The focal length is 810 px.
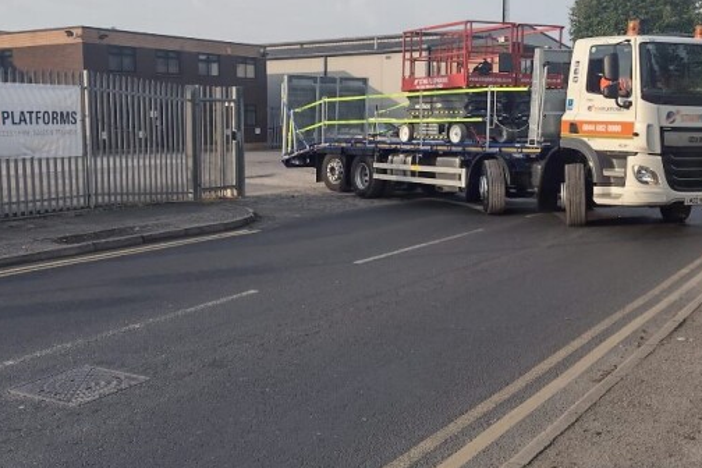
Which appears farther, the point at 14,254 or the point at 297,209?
the point at 297,209

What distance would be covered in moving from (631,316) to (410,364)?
2.62 metres

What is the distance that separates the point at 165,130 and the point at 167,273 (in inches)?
284

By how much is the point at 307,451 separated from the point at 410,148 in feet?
44.3

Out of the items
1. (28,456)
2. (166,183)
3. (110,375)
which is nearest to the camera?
(28,456)

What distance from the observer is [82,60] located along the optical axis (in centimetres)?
3812

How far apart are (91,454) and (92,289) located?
4.49 metres

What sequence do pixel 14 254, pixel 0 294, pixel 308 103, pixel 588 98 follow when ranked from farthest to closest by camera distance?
pixel 308 103
pixel 588 98
pixel 14 254
pixel 0 294

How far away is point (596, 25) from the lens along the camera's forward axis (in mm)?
50482

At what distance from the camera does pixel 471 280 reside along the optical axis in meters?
9.23

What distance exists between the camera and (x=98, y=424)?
15.9 feet

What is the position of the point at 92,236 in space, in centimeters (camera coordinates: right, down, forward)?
(-387, 4, 1187)

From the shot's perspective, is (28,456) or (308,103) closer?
(28,456)

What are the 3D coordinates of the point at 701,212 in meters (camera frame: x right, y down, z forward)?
(6.62, -0.43, 15.91)

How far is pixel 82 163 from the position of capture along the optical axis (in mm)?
14445

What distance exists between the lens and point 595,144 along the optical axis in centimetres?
1311

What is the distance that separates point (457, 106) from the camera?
651 inches

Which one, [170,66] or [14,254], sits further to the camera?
[170,66]

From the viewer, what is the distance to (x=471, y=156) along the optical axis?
15.9 metres

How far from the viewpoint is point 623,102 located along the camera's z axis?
12691mm

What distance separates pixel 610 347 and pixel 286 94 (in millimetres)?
16093

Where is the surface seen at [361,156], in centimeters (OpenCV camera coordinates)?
(25, -187, 1951)

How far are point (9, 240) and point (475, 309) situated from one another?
709cm
